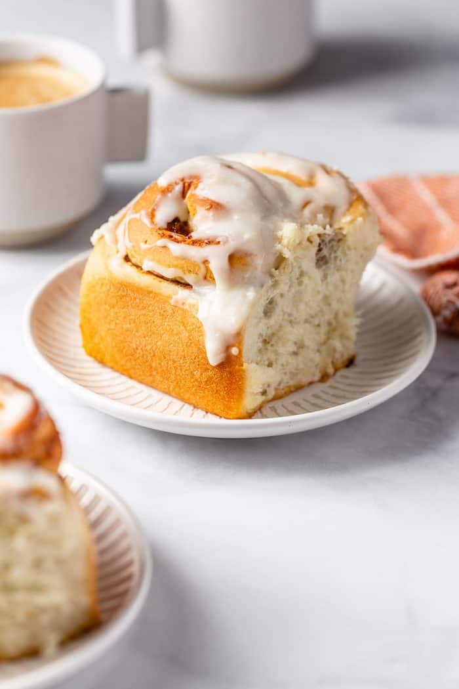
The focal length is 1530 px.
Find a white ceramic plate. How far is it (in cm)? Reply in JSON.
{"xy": [300, 411], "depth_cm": 58.0}
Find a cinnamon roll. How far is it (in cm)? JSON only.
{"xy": [229, 279], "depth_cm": 55.9}
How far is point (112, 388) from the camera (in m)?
0.589
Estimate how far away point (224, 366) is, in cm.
56.6
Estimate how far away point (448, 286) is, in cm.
65.3
